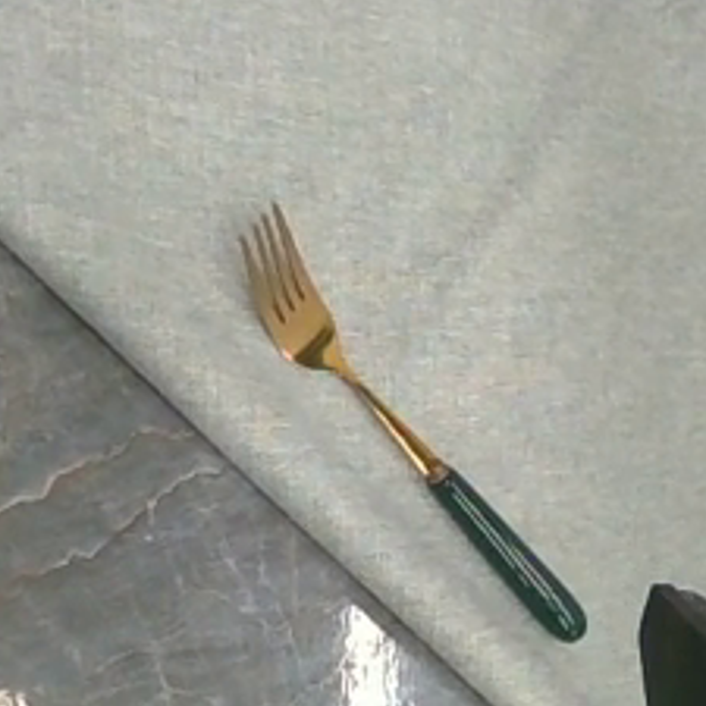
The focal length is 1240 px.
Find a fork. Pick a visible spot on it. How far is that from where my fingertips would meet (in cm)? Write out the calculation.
Where the fingertips would meet: pixel (290, 620), depth ≈ 14.9 cm
Fork: pixel (296, 318), depth ≈ 39.0 cm
Forward = object depth − fingertip depth = 39.0 − 14.9 = 24.1 cm
Right of the fingertips ≈ -0.1 cm
Down from the fingertips ≈ -6.5 cm
Straight-line distance = √(forward² + right² + down²) = √(24.1² + (-0.1)² + (-6.5)²) = 25.0 cm
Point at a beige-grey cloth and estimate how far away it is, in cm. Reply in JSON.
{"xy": [142, 4], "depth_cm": 37.6}
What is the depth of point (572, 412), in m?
0.460
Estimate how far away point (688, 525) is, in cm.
49.1
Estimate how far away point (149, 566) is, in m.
0.363
